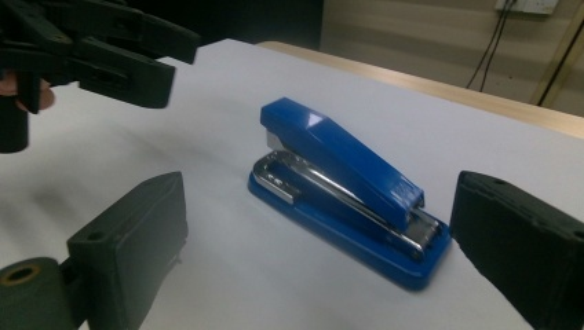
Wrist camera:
> Say the depth of the stapler at [345, 179].
Roughly 16.8 centimetres.
> distance from camera to the point at [455, 51]?
Roughly 121.9 centimetres.
> Along the viewing direction, how far away is the point at [274, 314]?
Roughly 14.4 centimetres.
